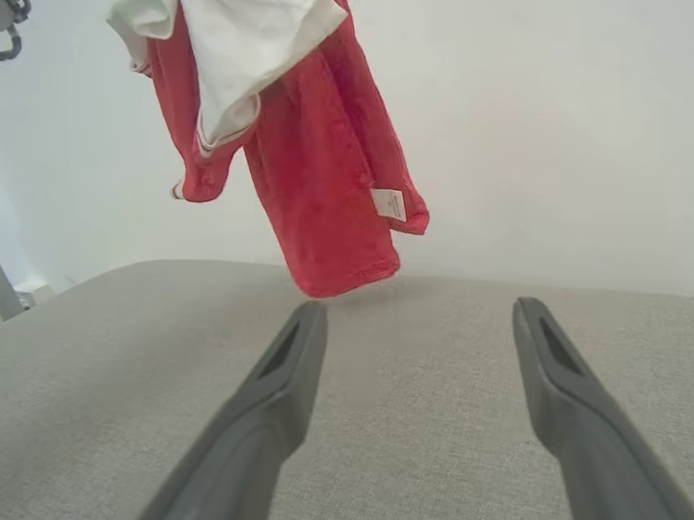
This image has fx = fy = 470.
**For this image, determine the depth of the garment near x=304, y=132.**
About 338mm

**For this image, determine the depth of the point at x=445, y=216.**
About 642mm

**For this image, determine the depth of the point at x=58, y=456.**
About 340mm

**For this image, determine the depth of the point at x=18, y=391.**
About 424mm

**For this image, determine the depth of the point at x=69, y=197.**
About 1018mm

